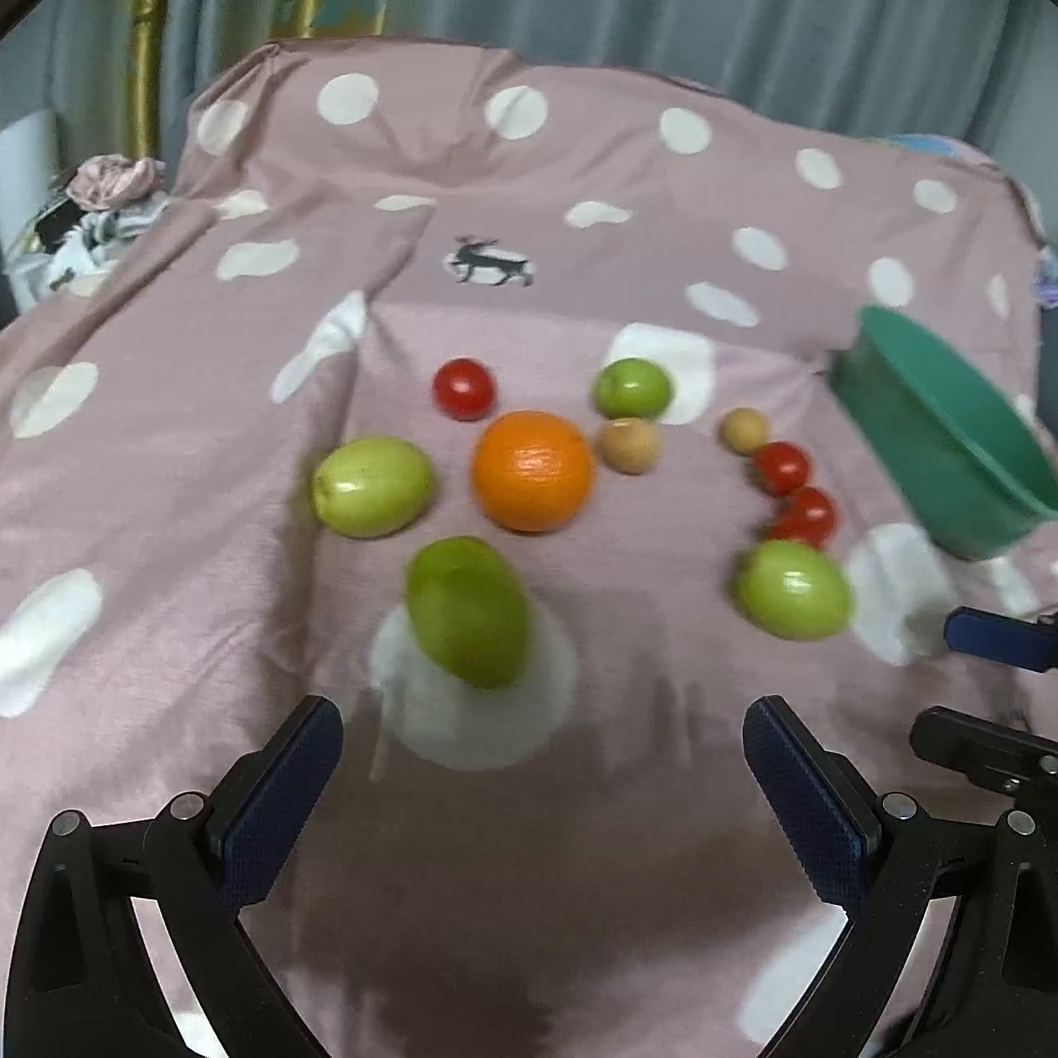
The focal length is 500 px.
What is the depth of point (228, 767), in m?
0.097
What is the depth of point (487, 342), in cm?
24.1
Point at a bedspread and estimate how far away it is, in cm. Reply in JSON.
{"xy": [143, 505], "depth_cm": 16.5}
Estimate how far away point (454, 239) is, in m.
0.357
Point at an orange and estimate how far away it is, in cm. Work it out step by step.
Pixel: (531, 470)
Edges: (470, 461), (594, 484)
Size in pixels = sqrt((594 - 470)**2 + (484 - 461)**2) = 126 px
Actual size ~ 4.5 cm
Depth = focal length * actual size / size in pixels = 500 * 4.5 / 126 = 17.9 cm
